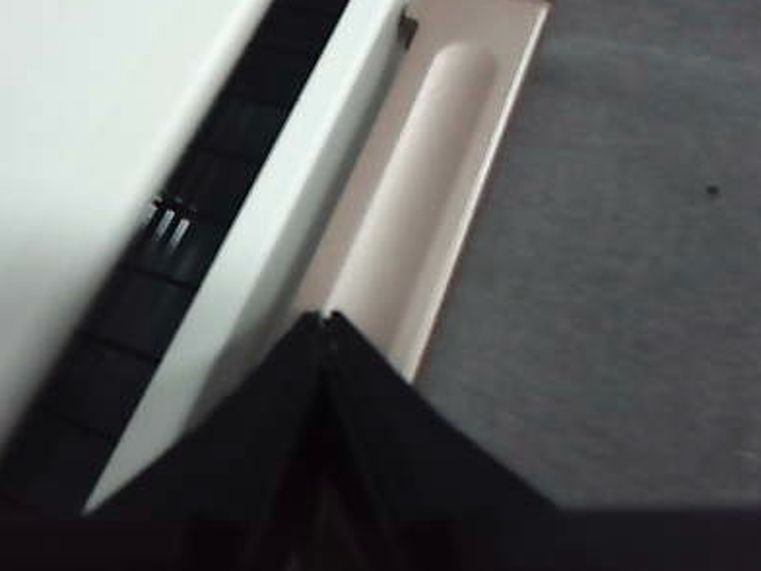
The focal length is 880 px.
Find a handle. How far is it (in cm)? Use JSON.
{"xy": [391, 245], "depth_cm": 13.8}
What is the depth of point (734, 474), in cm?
27.8
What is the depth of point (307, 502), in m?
0.106
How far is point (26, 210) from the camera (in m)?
0.142
